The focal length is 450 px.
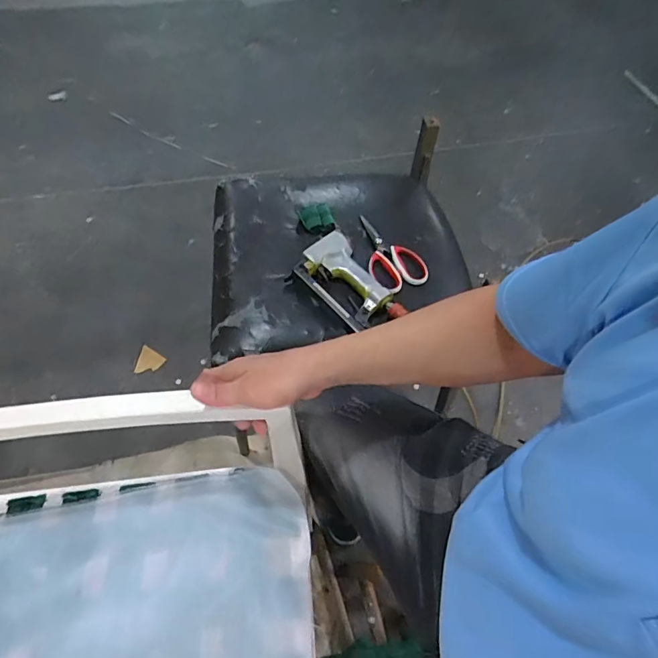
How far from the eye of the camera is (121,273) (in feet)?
4.746

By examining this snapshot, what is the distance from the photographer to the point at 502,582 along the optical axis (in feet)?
1.099

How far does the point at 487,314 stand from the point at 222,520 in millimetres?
430

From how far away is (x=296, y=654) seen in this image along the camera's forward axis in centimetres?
53.6

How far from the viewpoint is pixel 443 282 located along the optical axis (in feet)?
2.632

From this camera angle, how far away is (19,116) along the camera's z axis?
5.664 ft

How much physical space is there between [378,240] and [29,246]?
1138 millimetres

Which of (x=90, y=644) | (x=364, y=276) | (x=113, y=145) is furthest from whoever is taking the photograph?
(x=113, y=145)

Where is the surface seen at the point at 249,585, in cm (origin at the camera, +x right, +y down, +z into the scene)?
(-10.1, 32.5, 57.2)

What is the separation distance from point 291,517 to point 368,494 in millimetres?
125

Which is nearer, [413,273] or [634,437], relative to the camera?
[634,437]

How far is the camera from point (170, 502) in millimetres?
611

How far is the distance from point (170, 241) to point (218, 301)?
0.819 meters

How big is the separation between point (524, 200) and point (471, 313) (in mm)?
1379

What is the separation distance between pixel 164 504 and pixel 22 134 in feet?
5.751

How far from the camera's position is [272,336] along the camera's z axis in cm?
73.1

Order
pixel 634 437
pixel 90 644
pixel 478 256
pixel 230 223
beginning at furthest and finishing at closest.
1. pixel 478 256
2. pixel 230 223
3. pixel 90 644
4. pixel 634 437

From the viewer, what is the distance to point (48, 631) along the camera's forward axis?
1.754ft

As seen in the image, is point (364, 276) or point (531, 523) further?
point (364, 276)

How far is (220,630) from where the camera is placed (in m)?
0.548

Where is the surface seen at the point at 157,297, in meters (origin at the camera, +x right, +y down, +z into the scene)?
(-0.561, -0.102, 1.482)

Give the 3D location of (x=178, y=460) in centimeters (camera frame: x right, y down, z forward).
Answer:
(-35.2, 30.8, 105.8)
